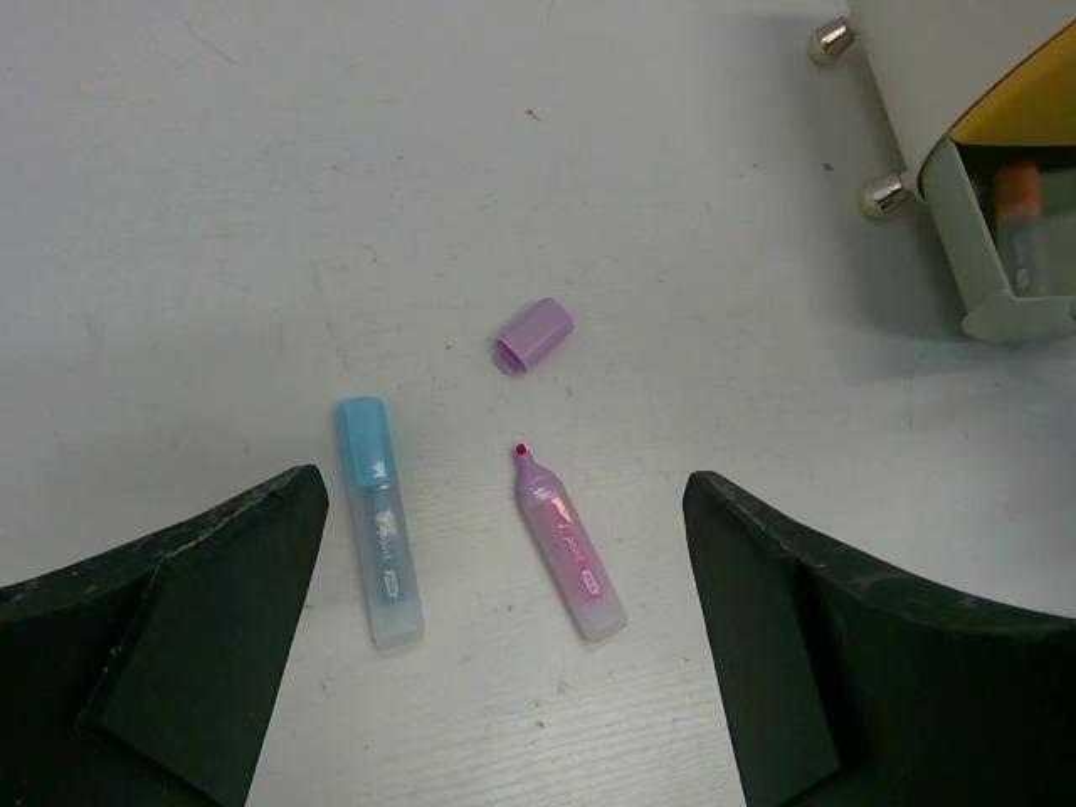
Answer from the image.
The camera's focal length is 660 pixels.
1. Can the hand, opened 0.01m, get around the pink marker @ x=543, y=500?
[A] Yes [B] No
B
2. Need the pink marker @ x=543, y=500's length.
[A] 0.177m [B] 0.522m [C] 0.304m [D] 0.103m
D
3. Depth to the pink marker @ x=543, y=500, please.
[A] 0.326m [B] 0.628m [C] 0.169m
A
